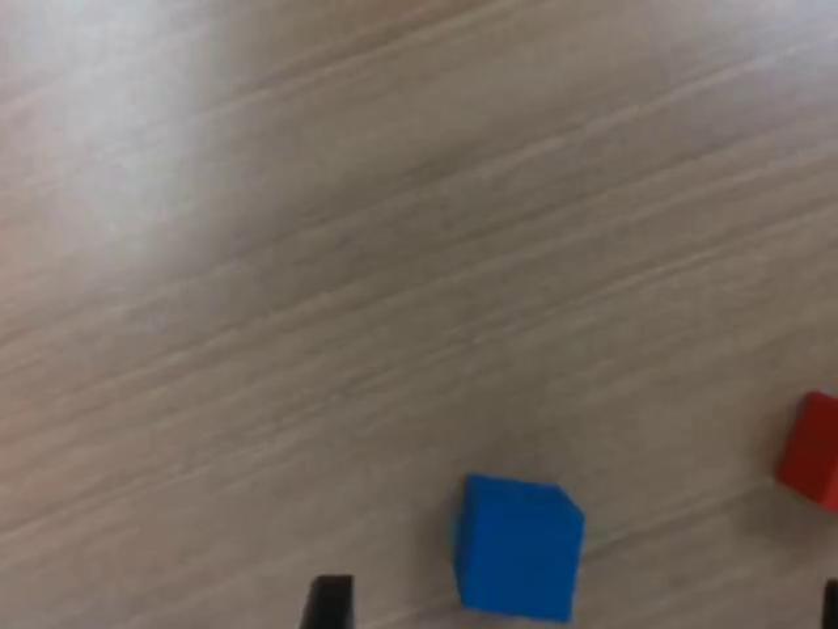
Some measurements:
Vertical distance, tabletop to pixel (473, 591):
3.0 centimetres
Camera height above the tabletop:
21.0 centimetres
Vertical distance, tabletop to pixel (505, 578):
3.0 centimetres
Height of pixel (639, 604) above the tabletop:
0.0 centimetres
